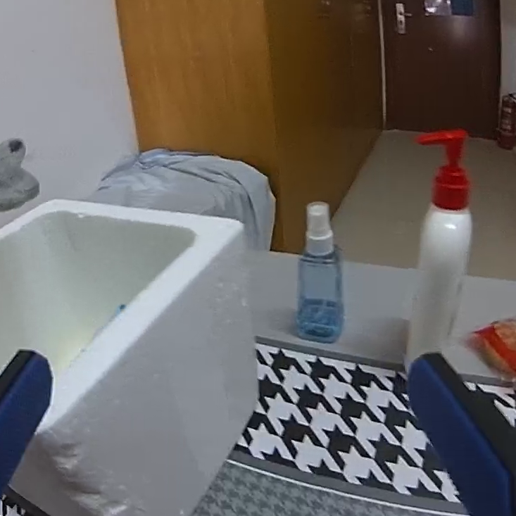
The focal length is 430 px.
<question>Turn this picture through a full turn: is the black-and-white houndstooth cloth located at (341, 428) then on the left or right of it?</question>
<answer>right</answer>
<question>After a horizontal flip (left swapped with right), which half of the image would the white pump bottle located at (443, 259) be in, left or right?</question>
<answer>left</answer>
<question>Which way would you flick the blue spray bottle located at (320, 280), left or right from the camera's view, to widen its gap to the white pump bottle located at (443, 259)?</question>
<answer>left</answer>
